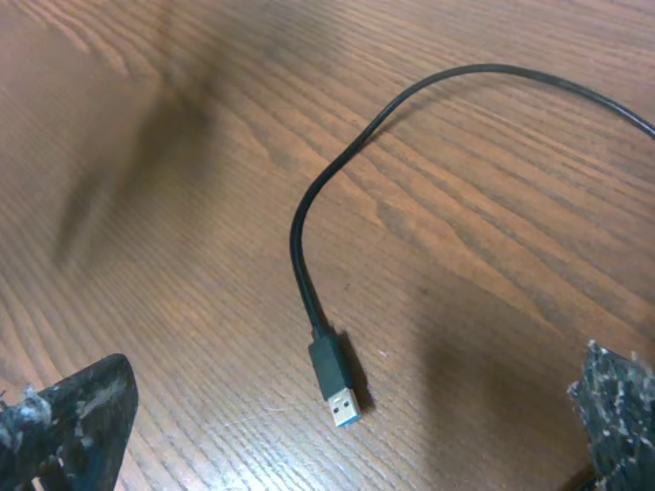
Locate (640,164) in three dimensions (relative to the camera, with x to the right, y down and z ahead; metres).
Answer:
(0.153, -0.040, 0.207)

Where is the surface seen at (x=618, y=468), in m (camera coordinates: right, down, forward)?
(0.054, 0.042, 0.080)

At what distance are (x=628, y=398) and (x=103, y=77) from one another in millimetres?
394

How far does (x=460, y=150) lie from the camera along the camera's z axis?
0.777 feet

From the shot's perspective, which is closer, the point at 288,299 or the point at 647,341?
the point at 647,341

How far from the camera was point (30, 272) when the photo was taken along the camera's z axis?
0.926ft

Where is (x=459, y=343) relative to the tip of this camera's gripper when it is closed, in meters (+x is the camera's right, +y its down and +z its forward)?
(0.054, 0.009, 0.100)

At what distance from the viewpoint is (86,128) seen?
330 mm

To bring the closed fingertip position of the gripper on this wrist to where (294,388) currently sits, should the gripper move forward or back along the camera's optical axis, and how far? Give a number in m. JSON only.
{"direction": "forward", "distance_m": 0.111}

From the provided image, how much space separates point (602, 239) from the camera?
0.196 m

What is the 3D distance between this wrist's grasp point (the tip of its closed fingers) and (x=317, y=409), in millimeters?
111

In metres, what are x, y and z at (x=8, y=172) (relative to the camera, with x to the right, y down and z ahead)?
(-0.232, -0.053, 0.332)

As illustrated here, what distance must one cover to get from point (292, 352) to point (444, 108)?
6.30 inches

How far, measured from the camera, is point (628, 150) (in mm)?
211

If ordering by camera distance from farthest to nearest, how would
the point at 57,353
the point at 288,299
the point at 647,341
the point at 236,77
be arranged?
the point at 236,77 → the point at 57,353 → the point at 288,299 → the point at 647,341

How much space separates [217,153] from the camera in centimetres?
28.4

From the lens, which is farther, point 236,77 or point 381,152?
point 236,77

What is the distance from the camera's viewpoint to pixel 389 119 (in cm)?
25.9

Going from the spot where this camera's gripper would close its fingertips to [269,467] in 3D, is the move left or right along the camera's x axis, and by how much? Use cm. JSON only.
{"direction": "left", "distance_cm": 2.9}

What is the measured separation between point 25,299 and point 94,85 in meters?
0.176

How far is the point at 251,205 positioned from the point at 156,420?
0.122 meters

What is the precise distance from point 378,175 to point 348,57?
0.321 feet

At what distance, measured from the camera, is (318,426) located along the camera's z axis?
0.642 feet

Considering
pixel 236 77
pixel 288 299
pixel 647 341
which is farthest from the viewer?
pixel 236 77

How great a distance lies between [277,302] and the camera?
22.7cm

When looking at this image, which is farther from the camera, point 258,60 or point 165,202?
point 258,60

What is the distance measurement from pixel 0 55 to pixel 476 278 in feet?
1.503
